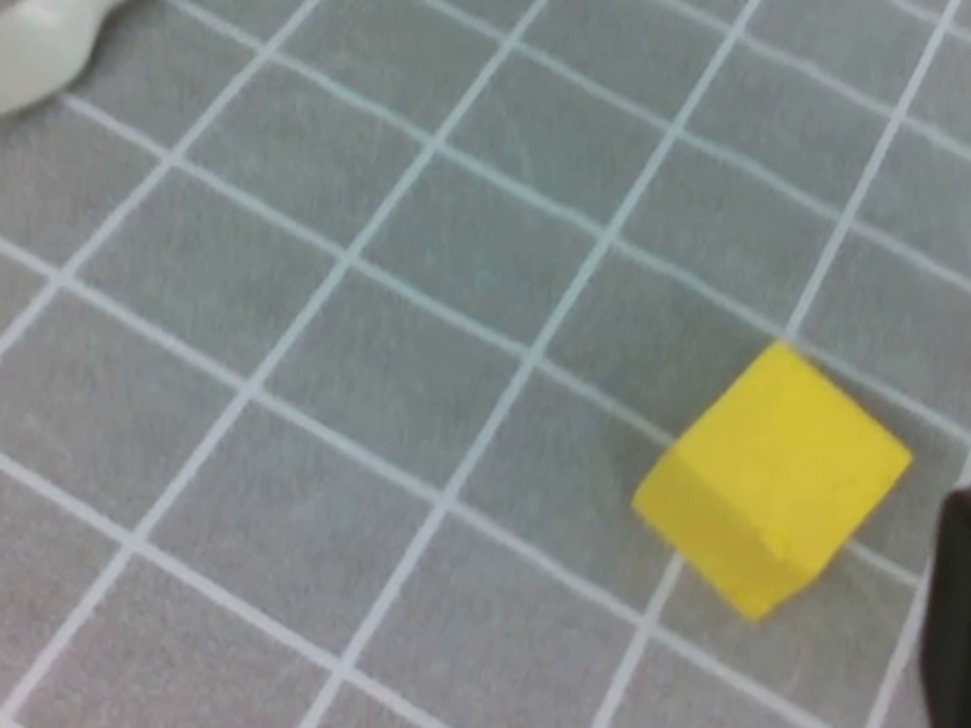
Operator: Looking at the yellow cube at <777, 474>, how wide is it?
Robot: 1.8 inches
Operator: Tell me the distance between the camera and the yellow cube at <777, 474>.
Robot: 9.5 inches
